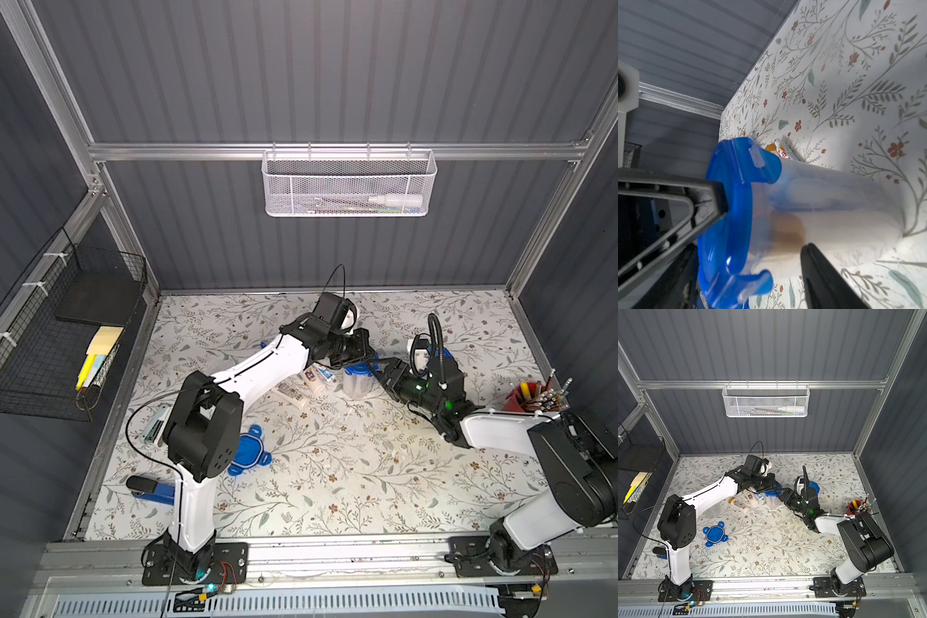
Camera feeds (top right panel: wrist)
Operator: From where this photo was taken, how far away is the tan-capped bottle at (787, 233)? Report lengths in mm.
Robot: roughly 91 millimeters
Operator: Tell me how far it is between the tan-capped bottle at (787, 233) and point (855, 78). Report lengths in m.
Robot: roughly 0.192 meters
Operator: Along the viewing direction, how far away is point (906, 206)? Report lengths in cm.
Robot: roughly 15.7 centimeters
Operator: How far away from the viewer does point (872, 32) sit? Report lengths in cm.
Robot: roughly 20.6 centimeters
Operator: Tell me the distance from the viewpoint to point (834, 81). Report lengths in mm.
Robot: roughly 241 millimeters
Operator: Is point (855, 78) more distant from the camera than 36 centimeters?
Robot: no
